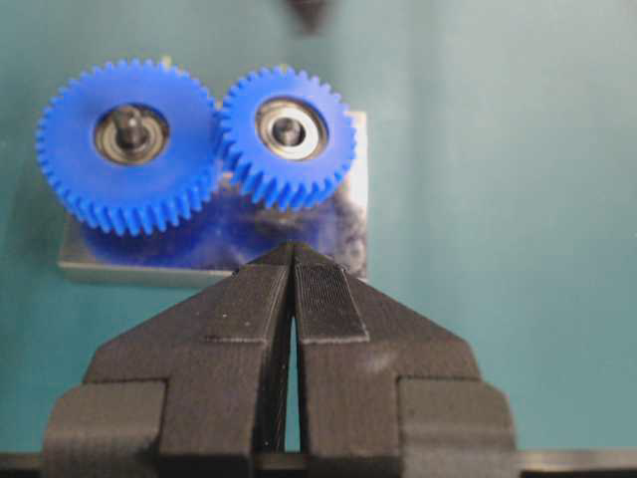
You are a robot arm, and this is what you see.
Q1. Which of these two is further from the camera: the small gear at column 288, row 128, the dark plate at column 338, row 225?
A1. dark plate

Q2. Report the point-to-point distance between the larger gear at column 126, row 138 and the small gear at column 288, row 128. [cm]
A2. 6.3

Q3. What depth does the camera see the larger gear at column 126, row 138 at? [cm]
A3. 24.6

